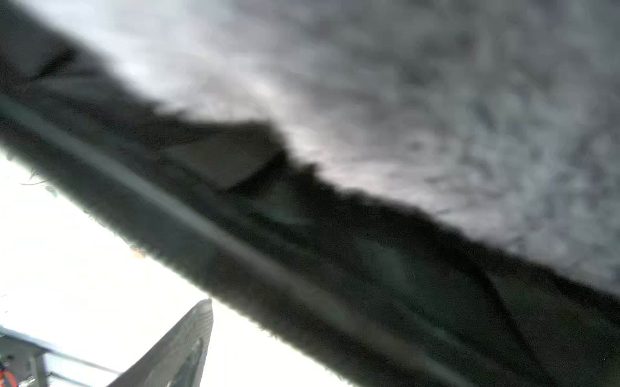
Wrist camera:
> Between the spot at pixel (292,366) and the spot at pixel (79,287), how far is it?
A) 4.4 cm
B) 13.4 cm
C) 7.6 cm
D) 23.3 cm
D
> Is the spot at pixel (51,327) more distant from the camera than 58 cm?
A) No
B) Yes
A
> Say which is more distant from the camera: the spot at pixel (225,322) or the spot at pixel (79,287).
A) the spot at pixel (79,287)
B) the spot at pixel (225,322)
A
